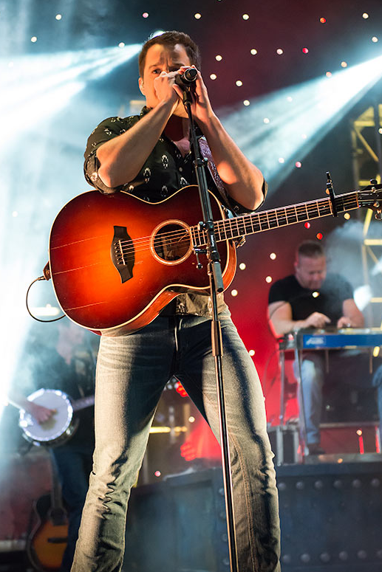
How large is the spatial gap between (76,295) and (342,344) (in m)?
2.79

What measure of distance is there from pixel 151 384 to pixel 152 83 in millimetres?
919

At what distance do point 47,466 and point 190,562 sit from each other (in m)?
2.31

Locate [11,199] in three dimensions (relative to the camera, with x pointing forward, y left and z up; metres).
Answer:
(6.58, 1.49, 0.72)

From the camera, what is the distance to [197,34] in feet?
23.0

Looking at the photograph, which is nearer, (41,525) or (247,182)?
(247,182)

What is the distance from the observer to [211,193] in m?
2.36

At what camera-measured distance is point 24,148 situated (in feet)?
21.7

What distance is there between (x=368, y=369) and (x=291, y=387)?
715 millimetres

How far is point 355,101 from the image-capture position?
298 inches

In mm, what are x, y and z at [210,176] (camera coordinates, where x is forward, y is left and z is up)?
(2427, -61, 333)

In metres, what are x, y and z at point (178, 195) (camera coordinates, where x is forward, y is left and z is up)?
(2.41, 0.04, 0.27)

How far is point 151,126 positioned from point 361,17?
227 inches

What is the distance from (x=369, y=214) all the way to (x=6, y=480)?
4176mm

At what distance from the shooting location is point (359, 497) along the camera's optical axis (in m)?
4.15

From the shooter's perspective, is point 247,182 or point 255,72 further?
point 255,72

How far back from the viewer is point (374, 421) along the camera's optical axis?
558cm

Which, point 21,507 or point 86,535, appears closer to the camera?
point 86,535

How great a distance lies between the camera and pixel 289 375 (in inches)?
243

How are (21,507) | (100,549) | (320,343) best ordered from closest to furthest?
(100,549)
(320,343)
(21,507)

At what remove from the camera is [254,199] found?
96.2 inches

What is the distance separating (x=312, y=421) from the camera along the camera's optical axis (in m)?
5.23

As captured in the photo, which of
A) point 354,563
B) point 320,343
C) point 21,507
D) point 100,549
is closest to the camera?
point 100,549
